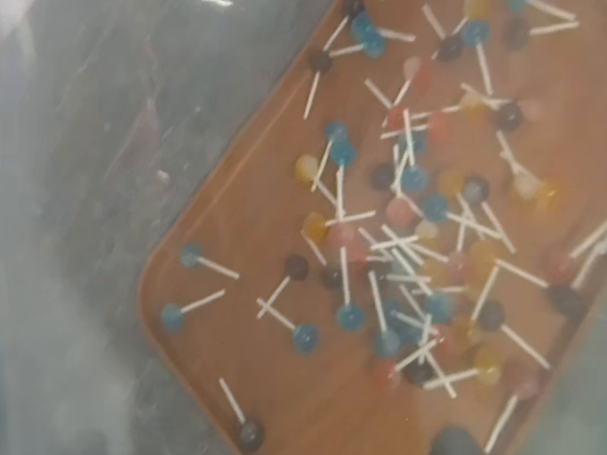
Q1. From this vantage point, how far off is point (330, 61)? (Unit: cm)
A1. 37.3

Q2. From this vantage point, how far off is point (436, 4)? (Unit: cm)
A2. 36.0

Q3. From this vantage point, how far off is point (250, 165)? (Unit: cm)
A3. 37.7

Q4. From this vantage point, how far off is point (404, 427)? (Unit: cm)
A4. 32.0

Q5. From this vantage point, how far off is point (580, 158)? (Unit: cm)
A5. 33.0

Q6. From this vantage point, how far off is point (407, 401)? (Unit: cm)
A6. 32.2

